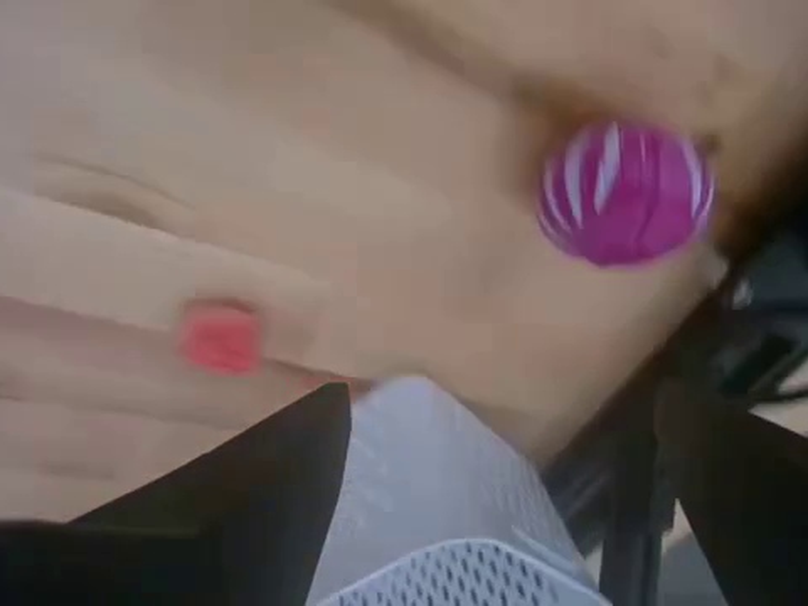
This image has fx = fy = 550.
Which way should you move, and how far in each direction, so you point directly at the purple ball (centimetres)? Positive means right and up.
+4.1, +3.3
